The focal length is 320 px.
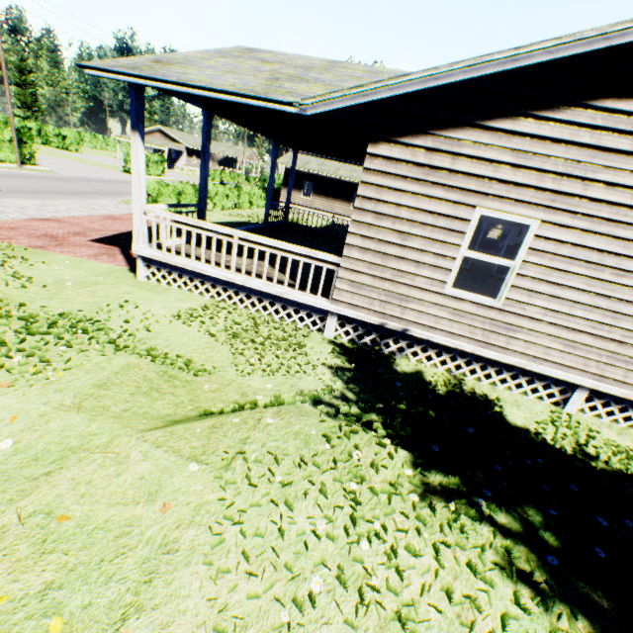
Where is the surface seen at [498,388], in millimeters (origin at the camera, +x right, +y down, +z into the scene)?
(3770, 1482, 6539)

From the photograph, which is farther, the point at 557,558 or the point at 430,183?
the point at 430,183

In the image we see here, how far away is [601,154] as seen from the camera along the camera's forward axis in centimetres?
482

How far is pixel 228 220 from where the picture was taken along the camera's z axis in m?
21.3

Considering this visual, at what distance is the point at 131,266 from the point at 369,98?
744cm

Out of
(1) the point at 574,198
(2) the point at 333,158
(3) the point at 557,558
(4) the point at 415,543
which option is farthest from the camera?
(2) the point at 333,158

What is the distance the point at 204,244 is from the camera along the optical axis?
721 cm

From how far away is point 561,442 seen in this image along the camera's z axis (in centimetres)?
520

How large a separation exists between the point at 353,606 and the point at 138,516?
1.69 meters

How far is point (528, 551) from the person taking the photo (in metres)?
2.73

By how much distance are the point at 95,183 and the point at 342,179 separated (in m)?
20.7

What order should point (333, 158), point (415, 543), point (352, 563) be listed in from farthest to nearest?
1. point (333, 158)
2. point (415, 543)
3. point (352, 563)

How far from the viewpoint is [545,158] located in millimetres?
5012

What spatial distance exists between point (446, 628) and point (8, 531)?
307 centimetres

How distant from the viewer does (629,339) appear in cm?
555

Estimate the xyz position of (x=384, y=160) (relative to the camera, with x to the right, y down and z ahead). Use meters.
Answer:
(1.20, -2.76, 5.62)

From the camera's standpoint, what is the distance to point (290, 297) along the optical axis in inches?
271

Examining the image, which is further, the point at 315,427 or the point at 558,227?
the point at 558,227

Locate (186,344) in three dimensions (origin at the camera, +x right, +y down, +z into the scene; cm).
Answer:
(-235, 51, 571)

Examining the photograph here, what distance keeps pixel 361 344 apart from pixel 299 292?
1.83 m

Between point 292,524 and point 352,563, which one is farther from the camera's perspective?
point 292,524

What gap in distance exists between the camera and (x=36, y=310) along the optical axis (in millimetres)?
5727

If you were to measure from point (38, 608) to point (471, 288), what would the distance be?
40.4ft
